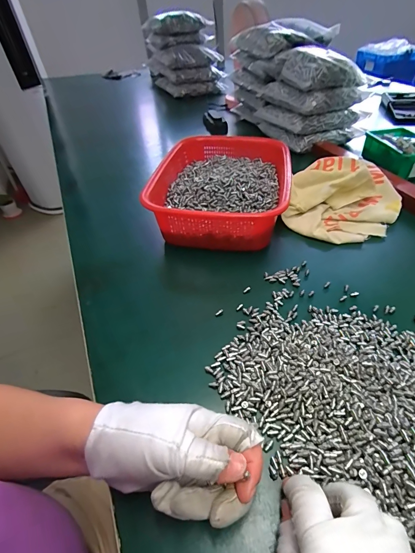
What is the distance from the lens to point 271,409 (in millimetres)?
250

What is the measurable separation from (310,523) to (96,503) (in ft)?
1.11

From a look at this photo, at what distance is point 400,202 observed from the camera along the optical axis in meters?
0.49

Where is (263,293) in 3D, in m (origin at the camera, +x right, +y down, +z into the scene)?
(0.073, 0.024, 0.368)

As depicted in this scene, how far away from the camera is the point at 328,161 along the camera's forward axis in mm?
496

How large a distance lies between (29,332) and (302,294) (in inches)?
86.61

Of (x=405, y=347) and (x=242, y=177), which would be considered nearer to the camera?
(x=405, y=347)

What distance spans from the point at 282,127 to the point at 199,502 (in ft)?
2.50

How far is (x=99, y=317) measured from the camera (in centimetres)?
35.8

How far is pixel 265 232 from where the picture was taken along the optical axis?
0.42 m

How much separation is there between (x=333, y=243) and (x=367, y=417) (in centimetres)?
28.2

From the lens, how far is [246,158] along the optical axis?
0.59 m

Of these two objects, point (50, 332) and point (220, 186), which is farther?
point (50, 332)

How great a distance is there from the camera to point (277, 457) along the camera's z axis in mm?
220

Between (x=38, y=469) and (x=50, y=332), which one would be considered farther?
(x=50, y=332)

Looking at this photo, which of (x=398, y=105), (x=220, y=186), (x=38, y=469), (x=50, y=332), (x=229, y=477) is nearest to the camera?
(x=229, y=477)

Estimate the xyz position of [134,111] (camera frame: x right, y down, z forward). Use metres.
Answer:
(-0.294, -0.675, 1.343)

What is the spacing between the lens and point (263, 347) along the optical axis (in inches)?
11.96

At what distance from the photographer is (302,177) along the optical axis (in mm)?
500

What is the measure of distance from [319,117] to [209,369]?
64.4 cm

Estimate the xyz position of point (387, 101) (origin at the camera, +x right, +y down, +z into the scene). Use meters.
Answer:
(0.580, -0.553, 0.956)

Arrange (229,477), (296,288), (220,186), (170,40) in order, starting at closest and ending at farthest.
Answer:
(229,477), (296,288), (220,186), (170,40)

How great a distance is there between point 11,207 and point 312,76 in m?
2.01
